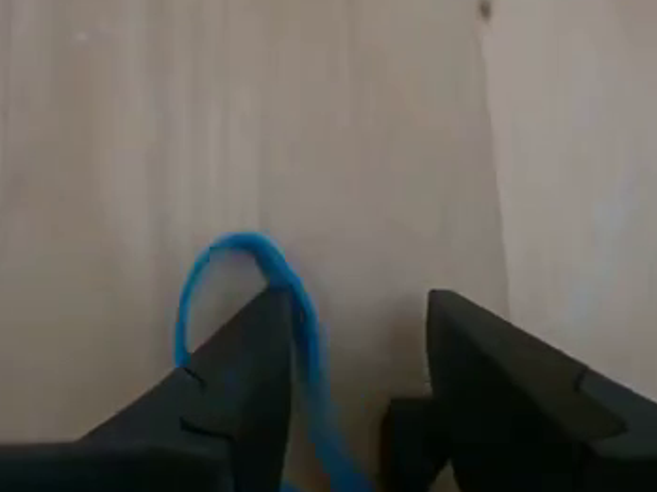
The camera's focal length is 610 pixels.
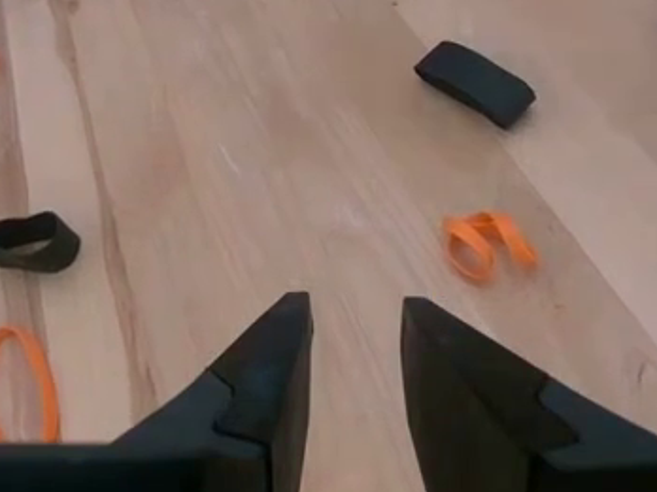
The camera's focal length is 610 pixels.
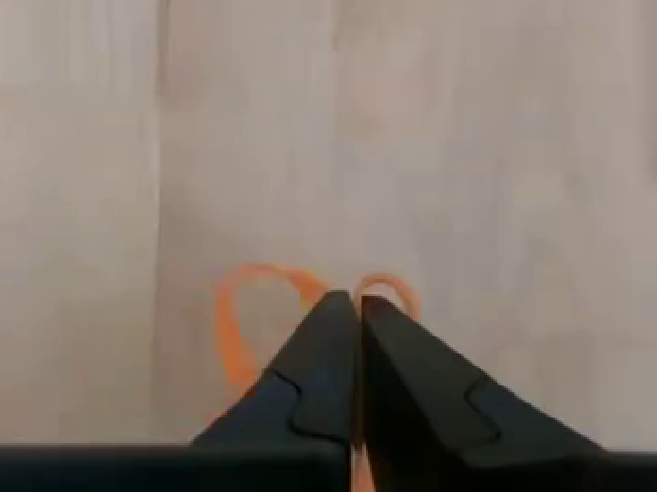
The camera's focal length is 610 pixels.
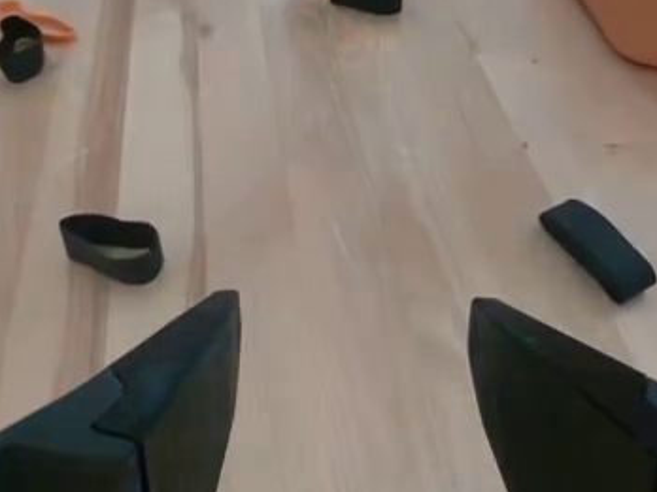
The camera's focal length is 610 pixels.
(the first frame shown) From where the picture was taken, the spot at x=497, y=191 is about 4.8 inches away.
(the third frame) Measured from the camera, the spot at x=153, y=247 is 6.3 inches away.
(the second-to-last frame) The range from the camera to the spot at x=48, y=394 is 6.1 inches.
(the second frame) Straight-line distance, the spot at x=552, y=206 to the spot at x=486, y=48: 3.8 inches.
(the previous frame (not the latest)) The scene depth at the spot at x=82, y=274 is 6.2 inches.
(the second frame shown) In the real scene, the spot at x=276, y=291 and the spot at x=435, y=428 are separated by 7.5 inches, point to point.
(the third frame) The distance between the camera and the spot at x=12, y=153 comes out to 6.2 inches.
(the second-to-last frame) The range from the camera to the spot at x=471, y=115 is 6.9 inches.
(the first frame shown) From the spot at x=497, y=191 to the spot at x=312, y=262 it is 1.6 inches.
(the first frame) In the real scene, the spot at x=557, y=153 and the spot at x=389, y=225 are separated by 1.5 inches, point to point.
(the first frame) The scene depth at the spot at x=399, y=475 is 4.3 inches.
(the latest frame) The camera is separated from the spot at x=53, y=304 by 11.5 inches.
